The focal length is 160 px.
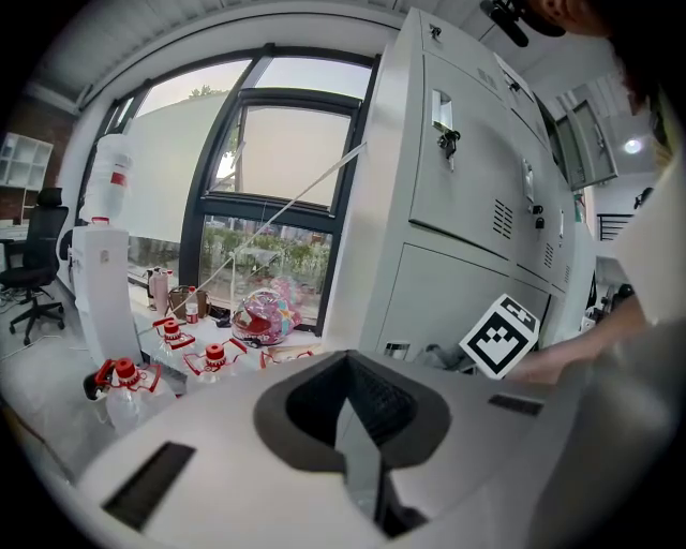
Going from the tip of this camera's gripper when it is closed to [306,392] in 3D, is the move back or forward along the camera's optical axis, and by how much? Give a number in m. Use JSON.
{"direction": "back", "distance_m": 0.044}

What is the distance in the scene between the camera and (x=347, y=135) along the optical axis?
847 millimetres

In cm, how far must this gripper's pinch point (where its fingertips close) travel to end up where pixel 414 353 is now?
18.9

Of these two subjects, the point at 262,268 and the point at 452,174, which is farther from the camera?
the point at 262,268

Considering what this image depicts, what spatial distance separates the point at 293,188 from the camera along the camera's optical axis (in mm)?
901

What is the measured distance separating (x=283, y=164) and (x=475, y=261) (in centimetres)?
111.4

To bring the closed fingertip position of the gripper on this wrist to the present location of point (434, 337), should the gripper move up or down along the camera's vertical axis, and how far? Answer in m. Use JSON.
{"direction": "down", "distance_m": 0.054}

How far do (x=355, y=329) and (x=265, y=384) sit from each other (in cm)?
20.5

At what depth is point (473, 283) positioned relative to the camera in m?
0.24

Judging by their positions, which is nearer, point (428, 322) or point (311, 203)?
point (428, 322)

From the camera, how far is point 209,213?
80.1 centimetres

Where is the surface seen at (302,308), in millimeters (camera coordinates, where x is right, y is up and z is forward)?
(-285, -239, 1088)

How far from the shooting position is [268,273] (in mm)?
1044

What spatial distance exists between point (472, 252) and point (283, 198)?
2.992 ft

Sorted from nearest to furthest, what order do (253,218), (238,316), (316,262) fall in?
(238,316) → (253,218) → (316,262)

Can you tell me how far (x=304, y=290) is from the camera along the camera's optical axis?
1.08 metres

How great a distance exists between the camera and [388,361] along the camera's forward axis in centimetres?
9.0

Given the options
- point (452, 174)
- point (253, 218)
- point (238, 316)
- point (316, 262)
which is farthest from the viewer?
point (316, 262)

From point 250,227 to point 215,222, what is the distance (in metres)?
0.27

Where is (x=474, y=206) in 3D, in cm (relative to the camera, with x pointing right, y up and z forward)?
(21.6, 11.2, 21.3)

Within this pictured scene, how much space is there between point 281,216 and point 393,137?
0.77m

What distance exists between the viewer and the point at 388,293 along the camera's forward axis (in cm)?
21.9

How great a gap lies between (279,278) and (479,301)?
3.506 ft

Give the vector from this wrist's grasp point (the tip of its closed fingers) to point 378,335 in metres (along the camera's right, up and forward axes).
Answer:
(0.044, -0.038, 0.118)

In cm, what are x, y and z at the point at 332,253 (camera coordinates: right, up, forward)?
(-6.3, 11.6, 90.7)

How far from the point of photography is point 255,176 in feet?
2.89

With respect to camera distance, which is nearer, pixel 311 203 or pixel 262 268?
pixel 311 203
